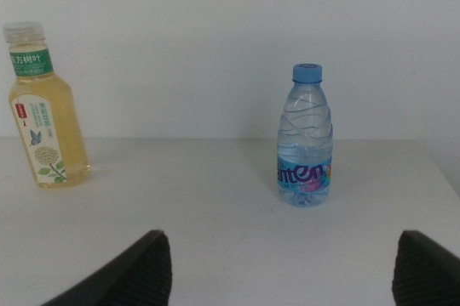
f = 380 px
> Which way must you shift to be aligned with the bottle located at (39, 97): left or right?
left
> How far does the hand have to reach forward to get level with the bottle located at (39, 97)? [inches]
13.7 in
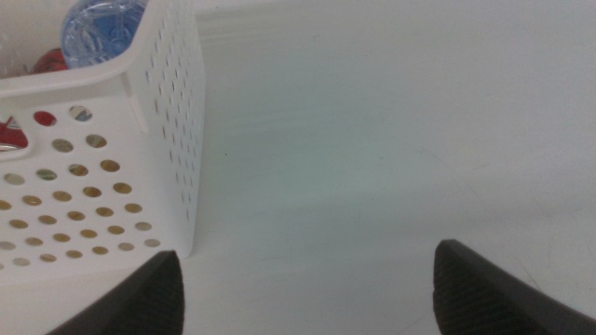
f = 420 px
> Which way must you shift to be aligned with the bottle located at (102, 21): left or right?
left
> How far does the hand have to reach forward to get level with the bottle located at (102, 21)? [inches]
8.3 in
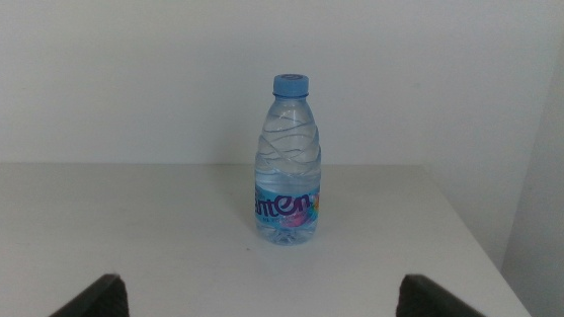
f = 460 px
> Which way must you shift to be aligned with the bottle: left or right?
right
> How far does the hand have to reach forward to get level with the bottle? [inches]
12.1 in
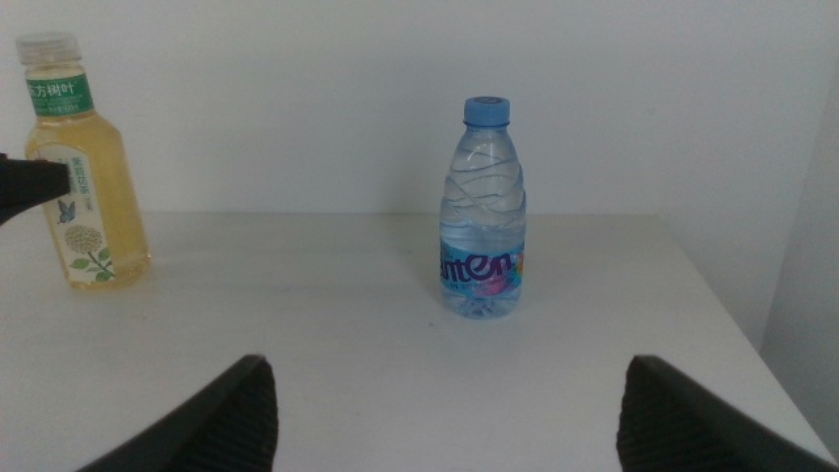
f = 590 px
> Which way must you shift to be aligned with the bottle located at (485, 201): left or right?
right
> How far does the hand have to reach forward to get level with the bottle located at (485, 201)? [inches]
12.0 in
